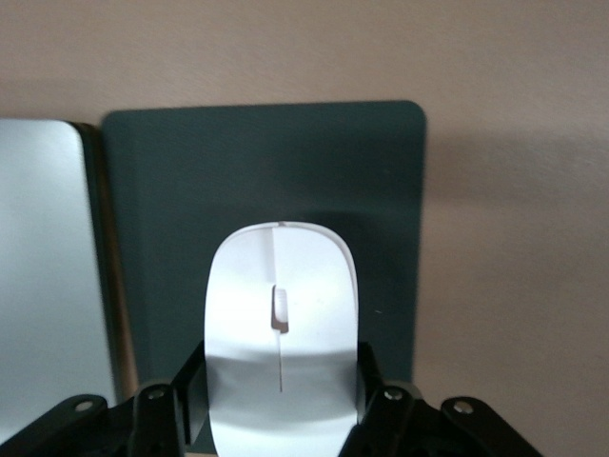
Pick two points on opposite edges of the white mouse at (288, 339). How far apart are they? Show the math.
True span: about 5.6 cm
Edges: (205, 339), (356, 339)
Span in the image = 356 - 205 = 151 px
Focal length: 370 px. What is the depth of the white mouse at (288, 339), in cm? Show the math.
Depth = focal length * true span / span in the image = 370 * 5.6 / 151 = 13.7 cm
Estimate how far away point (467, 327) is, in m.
0.195
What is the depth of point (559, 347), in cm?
19.4
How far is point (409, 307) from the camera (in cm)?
19.5
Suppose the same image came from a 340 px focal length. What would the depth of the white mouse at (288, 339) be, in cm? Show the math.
Depth = focal length * true span / span in the image = 340 * 5.6 / 151 = 12.6 cm
